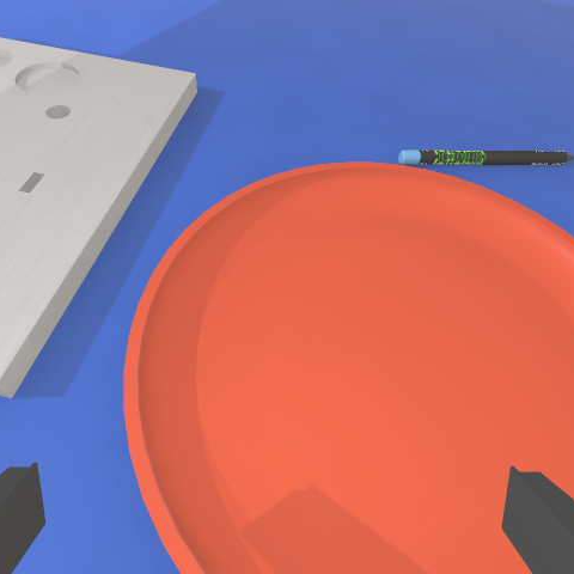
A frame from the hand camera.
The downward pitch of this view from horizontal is 55°.
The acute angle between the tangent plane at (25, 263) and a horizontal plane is 0°.
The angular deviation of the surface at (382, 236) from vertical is 90°.
